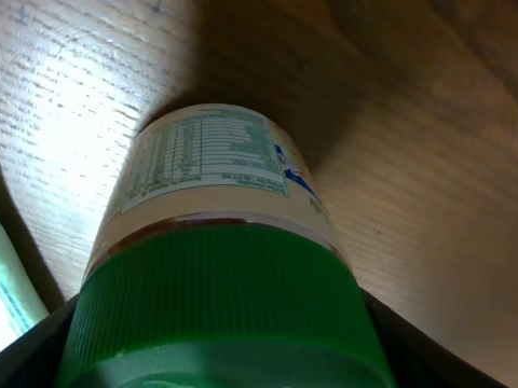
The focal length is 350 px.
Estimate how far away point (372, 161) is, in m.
0.131
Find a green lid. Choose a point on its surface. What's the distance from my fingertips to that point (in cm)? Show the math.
Where the fingertips would meet: pixel (213, 320), depth ~ 9.5 cm
Green lid: pixel (221, 306), depth ~ 5.6 cm
Ahead = object depth - fingertip depth = 5.6 - 9.5 = -3.9 cm
Right of the fingertips ~ 0.1 cm
Down from the fingertips ~ -1.7 cm
Straight-line distance = sqrt(ahead**2 + right**2 + down**2) = sqrt((-3.9)**2 + 0.1**2 + (-1.7)**2) = 4.3 cm
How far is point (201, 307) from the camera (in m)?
0.056
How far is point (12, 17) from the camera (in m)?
0.099
